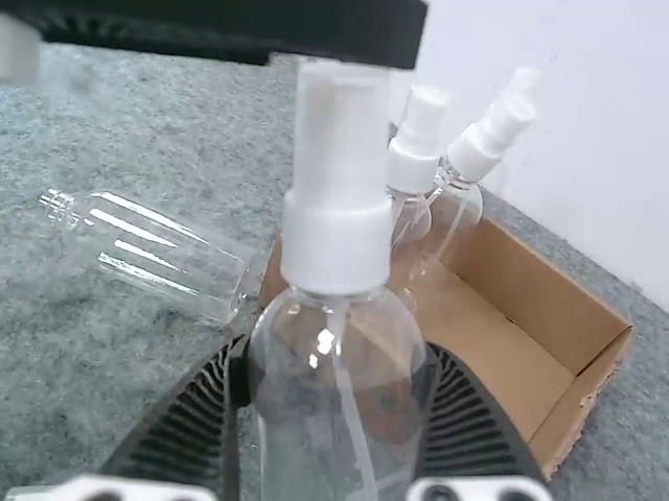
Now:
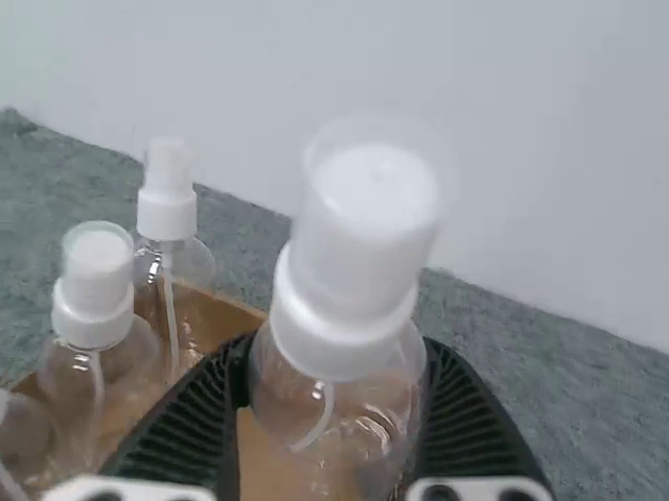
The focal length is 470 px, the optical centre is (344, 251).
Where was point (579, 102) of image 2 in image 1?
out of view
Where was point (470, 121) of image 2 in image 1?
out of view
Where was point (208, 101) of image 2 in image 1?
[469, 88]
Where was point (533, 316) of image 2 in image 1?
out of view
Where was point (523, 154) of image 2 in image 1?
out of view
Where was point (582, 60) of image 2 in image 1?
out of view
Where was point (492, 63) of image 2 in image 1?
out of view
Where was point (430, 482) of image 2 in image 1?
on the gripper
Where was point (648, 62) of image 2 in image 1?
out of view
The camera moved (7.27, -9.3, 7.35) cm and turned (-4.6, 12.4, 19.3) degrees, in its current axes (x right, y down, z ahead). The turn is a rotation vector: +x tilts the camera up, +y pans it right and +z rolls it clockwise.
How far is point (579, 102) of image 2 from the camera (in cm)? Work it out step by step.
In image 1: out of view, so can't triangulate
Depth by eye: about 31.9 cm
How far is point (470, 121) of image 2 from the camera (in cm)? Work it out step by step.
In image 1: out of view, so can't triangulate
Depth by eye: about 34.9 cm
